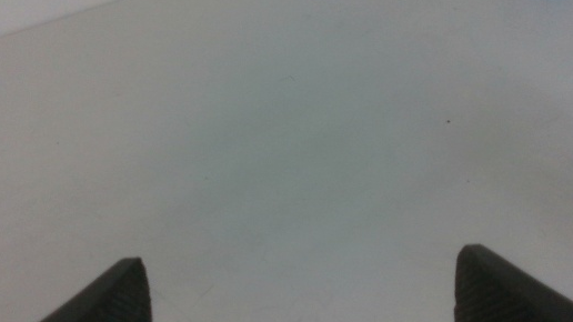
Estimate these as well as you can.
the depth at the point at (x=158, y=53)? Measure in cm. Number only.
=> 51.6
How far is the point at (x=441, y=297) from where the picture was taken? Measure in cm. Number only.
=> 34.3
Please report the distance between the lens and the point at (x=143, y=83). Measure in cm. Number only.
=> 48.6
